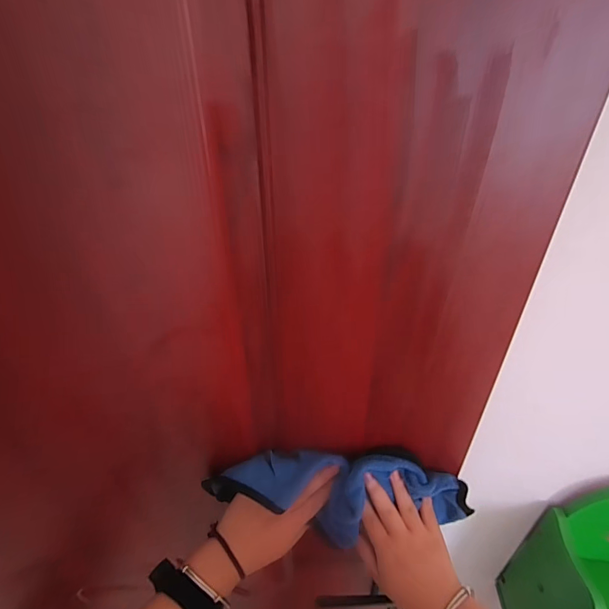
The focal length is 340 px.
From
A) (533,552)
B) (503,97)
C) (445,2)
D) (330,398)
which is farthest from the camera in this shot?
(533,552)

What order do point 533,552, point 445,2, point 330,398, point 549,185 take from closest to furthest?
point 445,2 → point 549,185 → point 330,398 → point 533,552

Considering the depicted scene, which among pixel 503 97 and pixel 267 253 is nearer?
pixel 503 97

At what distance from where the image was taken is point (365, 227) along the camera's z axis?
0.23 meters

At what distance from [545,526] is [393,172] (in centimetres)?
72.5

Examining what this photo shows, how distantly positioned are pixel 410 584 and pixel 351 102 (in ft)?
1.43

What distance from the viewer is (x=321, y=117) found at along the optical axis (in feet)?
0.66

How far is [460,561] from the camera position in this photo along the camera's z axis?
1097mm

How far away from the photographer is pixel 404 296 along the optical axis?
255 mm

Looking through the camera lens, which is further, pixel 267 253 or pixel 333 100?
pixel 267 253

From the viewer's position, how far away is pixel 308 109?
0.20 metres

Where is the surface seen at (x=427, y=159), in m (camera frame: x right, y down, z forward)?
(0.075, -0.088, 0.210)

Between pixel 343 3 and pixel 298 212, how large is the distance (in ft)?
0.35

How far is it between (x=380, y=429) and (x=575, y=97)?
291mm

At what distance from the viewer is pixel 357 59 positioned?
18.4 cm

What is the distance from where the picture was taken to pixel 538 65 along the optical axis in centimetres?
18.3

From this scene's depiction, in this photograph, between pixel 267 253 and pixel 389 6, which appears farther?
pixel 267 253

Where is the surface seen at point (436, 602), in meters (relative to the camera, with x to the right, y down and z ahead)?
(0.131, 0.297, 0.332)

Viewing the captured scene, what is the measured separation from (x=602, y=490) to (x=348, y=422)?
525mm

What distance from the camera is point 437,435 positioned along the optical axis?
33.9cm

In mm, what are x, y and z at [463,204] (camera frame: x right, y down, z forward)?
(103, -64, 222)

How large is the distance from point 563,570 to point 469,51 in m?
0.77

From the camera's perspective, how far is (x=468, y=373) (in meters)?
0.30
